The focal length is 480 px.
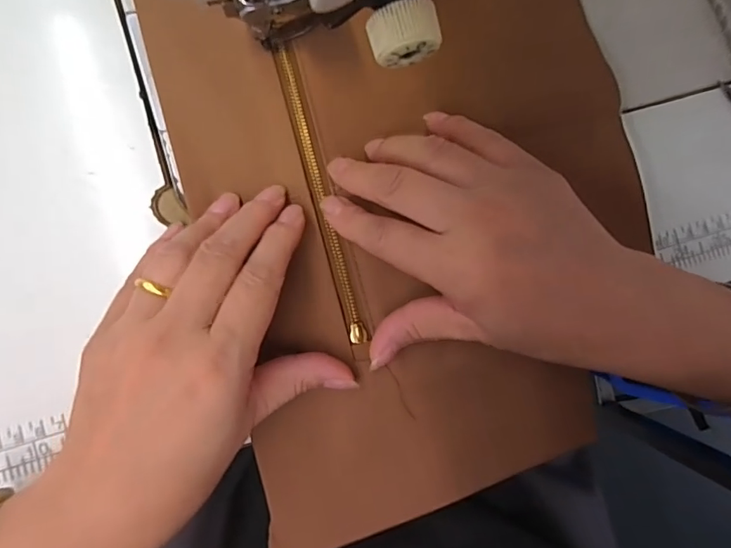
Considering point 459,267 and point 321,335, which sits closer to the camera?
point 459,267

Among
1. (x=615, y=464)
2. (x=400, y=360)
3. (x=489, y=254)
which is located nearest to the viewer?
(x=489, y=254)

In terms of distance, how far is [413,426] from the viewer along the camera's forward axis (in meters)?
0.265

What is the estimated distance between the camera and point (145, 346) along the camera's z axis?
0.196 metres

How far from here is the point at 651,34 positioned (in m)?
0.270

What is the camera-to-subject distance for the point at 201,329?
0.660 ft

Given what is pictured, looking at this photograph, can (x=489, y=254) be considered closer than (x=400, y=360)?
Yes

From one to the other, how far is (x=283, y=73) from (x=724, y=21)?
0.261 m

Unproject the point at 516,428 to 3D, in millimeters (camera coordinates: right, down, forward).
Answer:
(85, 86, 280)

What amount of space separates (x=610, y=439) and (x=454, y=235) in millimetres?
829

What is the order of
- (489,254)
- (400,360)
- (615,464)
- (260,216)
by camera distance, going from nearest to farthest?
(489,254)
(260,216)
(400,360)
(615,464)

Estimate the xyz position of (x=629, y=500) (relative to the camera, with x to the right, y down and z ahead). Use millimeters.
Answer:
(456, 387, 869)

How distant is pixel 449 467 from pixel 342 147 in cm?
18.6

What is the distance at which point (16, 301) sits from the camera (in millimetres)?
484

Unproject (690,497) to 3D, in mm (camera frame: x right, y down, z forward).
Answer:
(476, 324, 735)

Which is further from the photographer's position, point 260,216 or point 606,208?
point 606,208

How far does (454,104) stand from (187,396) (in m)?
0.193

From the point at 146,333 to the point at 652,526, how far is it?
3.100 feet

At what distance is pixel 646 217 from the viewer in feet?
0.874

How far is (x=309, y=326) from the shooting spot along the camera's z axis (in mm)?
252

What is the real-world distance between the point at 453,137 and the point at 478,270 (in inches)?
3.04

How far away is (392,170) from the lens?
214 mm

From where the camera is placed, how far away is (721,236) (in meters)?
0.280
